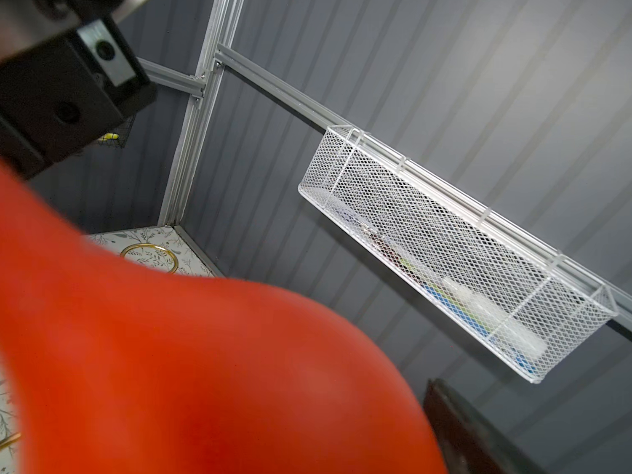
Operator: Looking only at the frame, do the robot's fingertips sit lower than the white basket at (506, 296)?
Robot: Yes
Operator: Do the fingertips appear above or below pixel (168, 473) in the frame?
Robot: Above
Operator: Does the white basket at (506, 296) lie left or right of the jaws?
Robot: Right
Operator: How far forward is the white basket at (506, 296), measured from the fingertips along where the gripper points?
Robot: ~20.1cm
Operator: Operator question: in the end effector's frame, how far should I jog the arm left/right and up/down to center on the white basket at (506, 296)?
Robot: 24.6cm to the right, 12.4cm down
